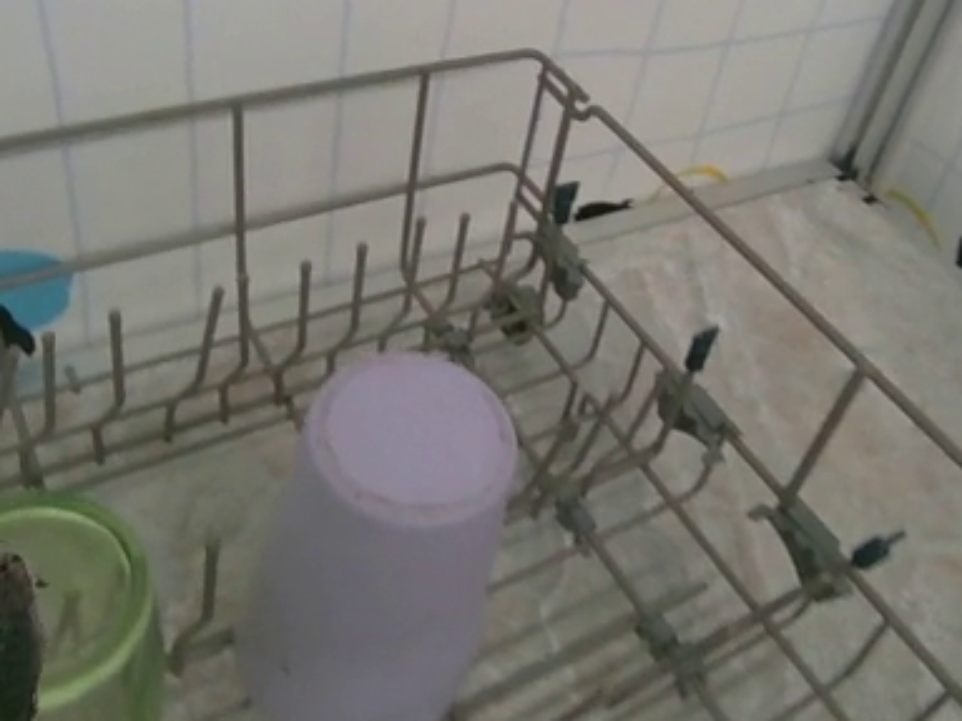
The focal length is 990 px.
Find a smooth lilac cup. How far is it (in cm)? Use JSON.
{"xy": [360, 631], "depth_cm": 29.1}
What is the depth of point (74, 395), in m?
0.500
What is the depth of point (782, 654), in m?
0.434
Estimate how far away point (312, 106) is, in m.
0.516
